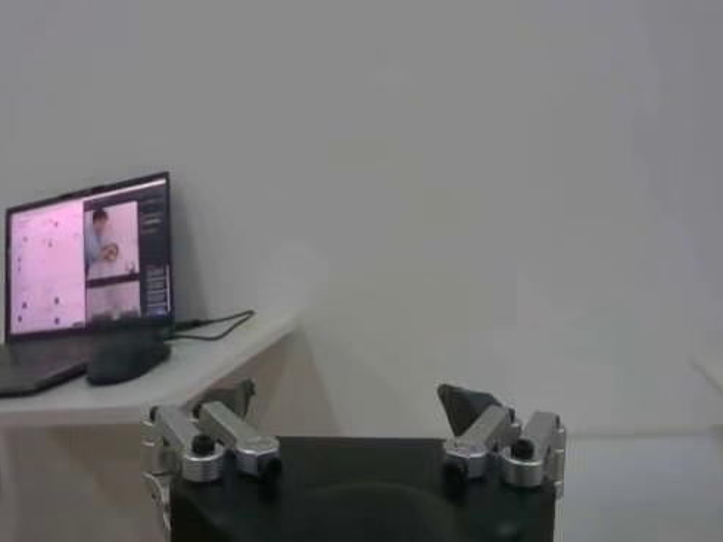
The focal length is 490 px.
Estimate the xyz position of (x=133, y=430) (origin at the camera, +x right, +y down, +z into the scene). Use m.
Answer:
(-0.409, 0.286, 0.837)

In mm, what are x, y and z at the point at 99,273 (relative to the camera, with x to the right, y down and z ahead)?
(-428, 4, 761)

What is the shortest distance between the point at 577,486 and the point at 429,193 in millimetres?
400

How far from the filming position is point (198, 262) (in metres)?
0.769

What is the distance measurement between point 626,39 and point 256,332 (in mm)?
589

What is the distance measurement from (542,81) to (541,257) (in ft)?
0.734

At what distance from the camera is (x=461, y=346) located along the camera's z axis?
69.1 centimetres

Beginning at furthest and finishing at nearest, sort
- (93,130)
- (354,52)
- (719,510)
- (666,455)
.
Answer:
(93,130) → (354,52) → (666,455) → (719,510)

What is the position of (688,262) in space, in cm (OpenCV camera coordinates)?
(40.1, -1.0, 61.7)

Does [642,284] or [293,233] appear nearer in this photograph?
[642,284]

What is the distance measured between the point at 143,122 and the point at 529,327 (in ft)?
2.195

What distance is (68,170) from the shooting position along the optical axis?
0.808 meters

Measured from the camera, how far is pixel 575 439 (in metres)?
0.662

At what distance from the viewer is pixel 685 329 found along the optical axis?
0.627 metres

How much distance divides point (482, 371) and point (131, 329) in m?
0.529

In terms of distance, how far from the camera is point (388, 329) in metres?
0.711

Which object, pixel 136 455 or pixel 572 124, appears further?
pixel 136 455

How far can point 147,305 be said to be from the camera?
0.727 m

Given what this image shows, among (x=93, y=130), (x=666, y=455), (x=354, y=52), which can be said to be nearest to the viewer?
(x=666, y=455)

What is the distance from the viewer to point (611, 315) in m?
0.643

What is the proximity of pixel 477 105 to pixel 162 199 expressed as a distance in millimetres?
484

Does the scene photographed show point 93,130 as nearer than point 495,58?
No

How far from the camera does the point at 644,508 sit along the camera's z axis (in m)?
0.508
